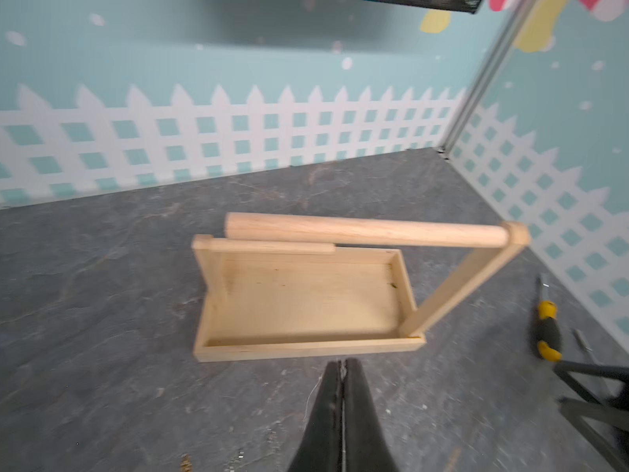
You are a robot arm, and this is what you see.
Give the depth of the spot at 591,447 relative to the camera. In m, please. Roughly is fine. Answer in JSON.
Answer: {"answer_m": 0.34}
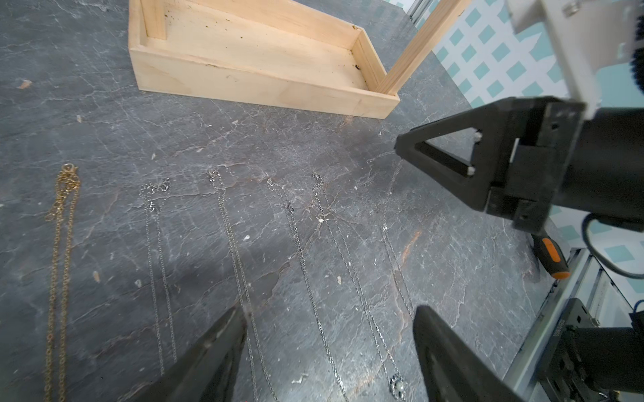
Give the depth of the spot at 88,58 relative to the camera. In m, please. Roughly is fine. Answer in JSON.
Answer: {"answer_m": 0.19}
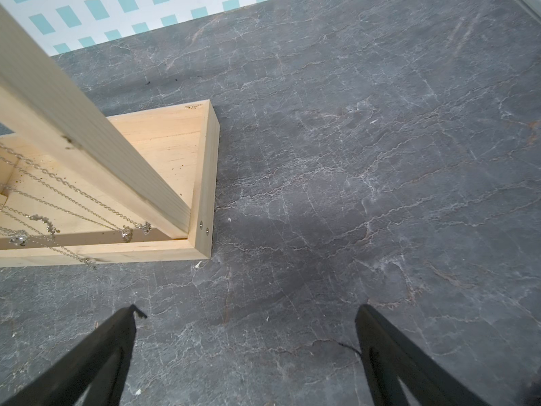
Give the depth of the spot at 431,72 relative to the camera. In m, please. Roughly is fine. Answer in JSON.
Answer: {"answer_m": 0.27}
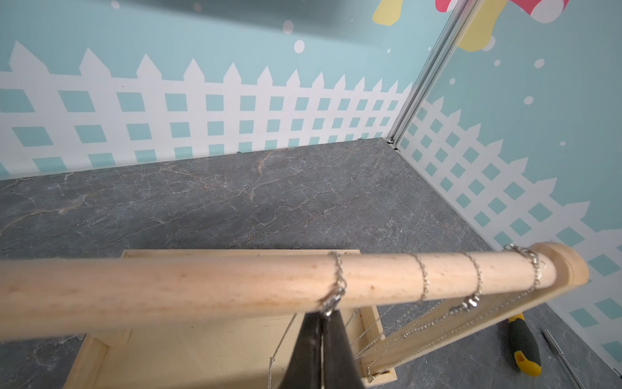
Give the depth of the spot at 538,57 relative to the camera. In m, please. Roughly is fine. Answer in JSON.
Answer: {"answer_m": 0.44}
